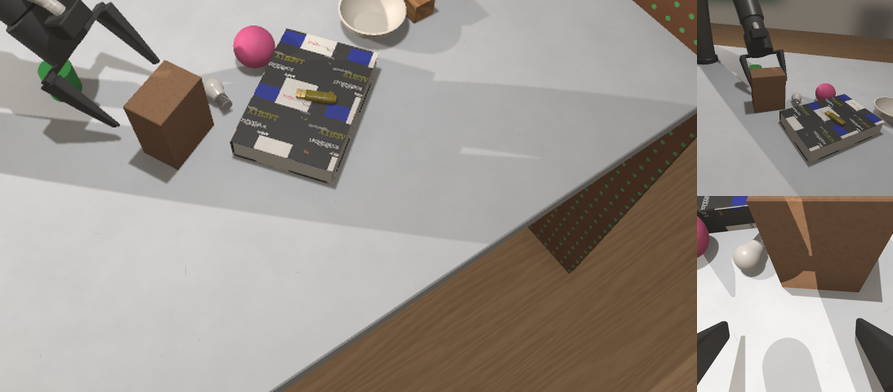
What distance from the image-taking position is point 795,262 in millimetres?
125

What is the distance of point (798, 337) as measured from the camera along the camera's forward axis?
0.147m

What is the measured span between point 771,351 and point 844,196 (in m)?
0.128

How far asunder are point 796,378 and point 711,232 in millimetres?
207

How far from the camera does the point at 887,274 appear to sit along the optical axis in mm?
162

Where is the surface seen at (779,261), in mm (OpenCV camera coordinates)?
(-12, -26, 127)

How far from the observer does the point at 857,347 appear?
0.136 meters

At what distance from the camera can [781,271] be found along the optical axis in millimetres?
141

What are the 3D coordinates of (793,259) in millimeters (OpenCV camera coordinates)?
(-1, -26, 122)

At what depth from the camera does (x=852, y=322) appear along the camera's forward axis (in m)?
0.146

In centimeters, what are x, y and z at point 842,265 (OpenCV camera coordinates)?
(3.6, -2.2, 12.0)

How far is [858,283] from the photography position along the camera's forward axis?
0.463ft

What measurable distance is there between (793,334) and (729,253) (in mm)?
127

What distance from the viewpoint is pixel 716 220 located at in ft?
0.657

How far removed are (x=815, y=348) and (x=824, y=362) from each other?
13 mm

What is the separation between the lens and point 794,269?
13.4cm
